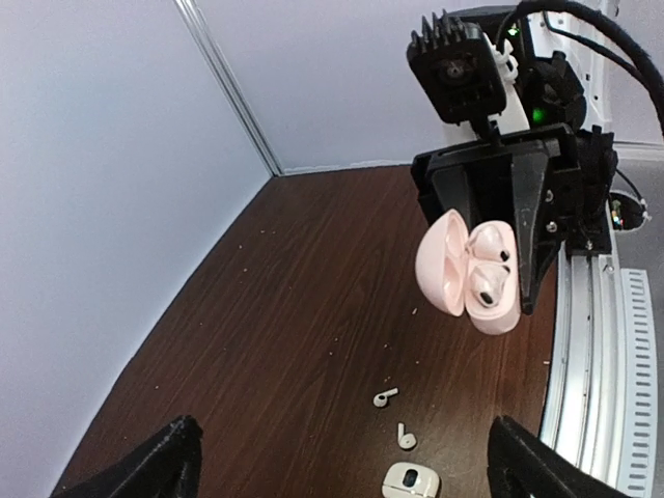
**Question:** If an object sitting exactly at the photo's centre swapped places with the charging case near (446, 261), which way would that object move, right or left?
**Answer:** right

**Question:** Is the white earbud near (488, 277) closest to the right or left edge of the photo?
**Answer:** right

